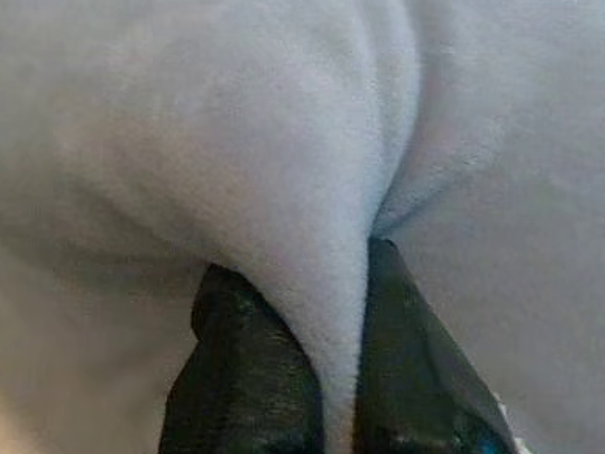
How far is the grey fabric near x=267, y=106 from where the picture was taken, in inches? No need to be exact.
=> 3
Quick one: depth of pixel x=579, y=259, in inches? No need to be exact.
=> 4
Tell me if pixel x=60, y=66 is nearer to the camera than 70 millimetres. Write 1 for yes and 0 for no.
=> 0
